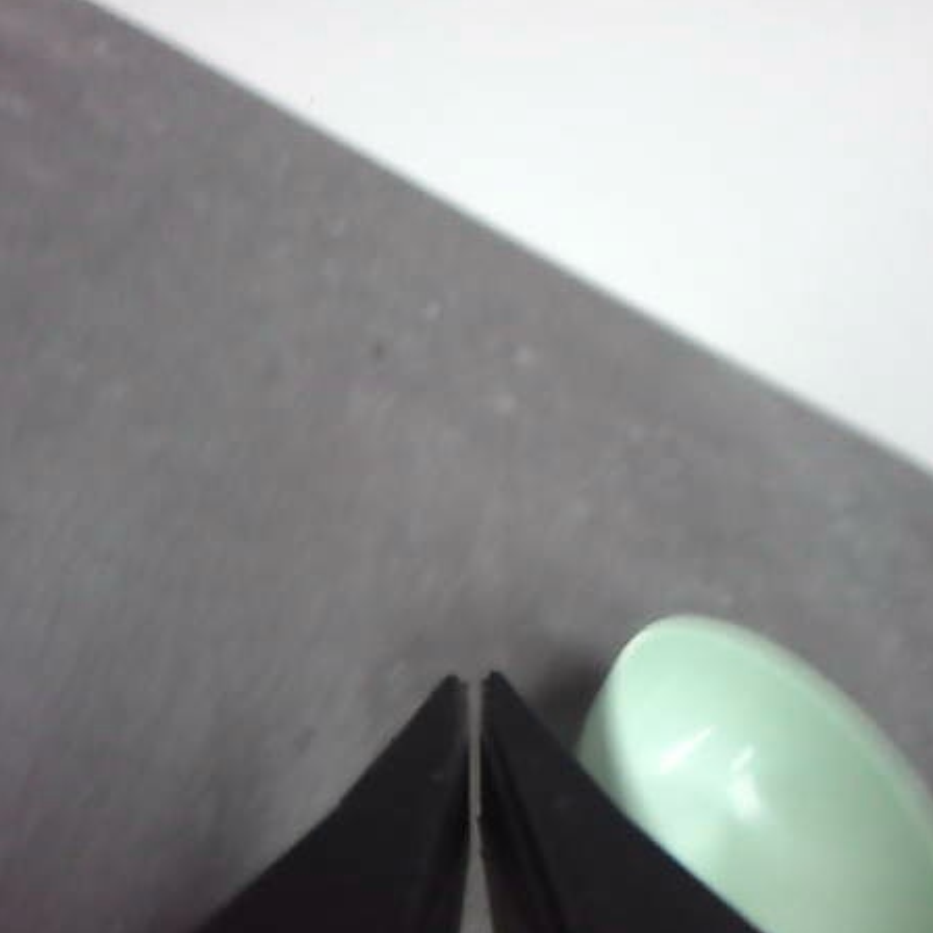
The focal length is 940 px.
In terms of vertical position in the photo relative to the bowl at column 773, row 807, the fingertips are further up.
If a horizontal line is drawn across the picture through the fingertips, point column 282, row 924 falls below it.
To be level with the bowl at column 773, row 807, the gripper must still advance 17 cm.
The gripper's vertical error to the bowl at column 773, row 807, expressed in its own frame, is 16 cm down.
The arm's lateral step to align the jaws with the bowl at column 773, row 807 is 11 cm to the right.
